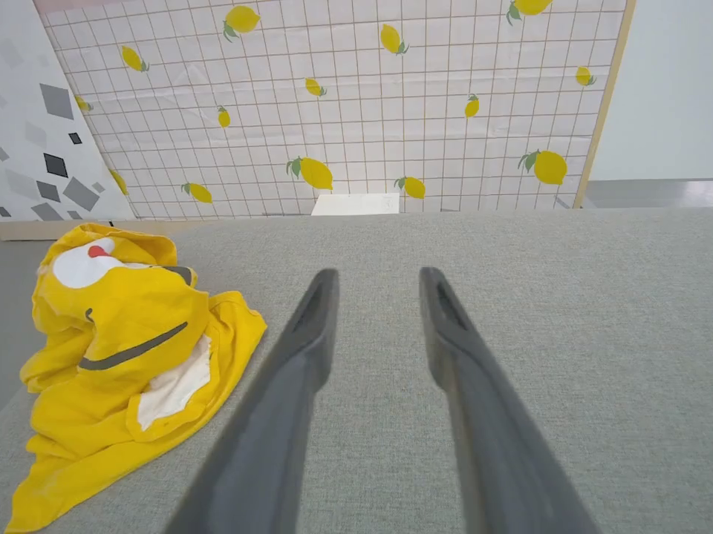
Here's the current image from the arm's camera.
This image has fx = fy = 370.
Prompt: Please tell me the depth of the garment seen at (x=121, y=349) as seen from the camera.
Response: 21.7 cm

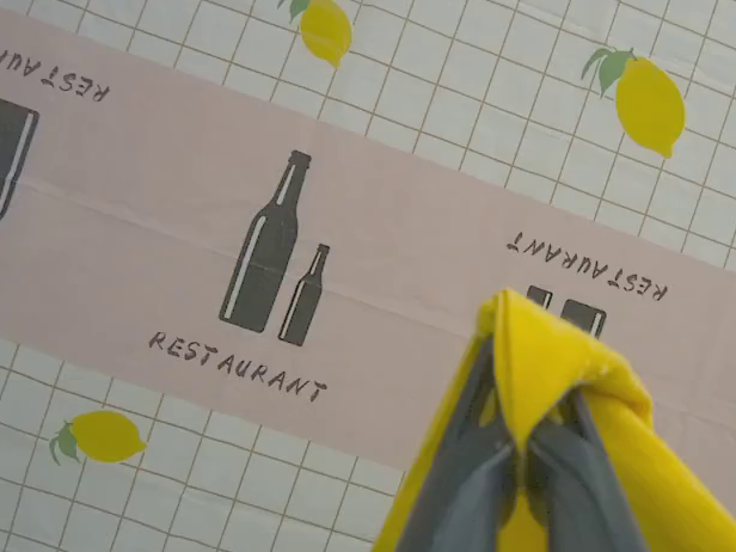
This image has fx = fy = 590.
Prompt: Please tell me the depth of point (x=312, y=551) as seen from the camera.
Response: 60.1 cm

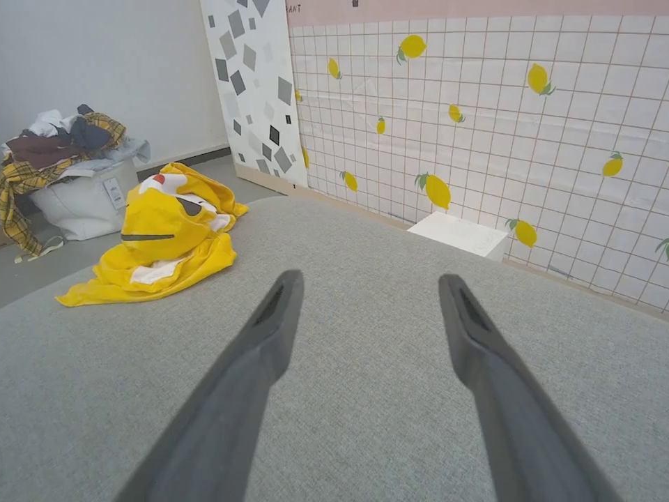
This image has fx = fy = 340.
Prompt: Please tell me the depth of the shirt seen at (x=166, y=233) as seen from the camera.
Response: 37.3 cm

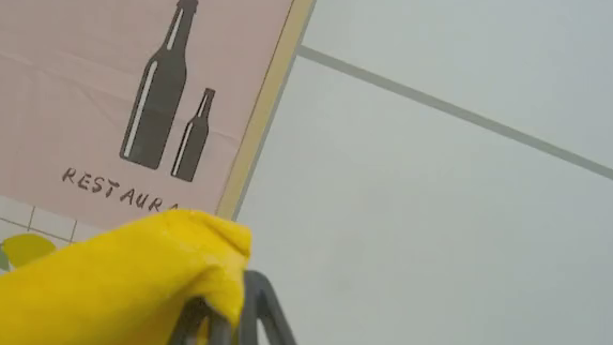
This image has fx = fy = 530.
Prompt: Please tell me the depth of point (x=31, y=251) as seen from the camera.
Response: 56.9 cm

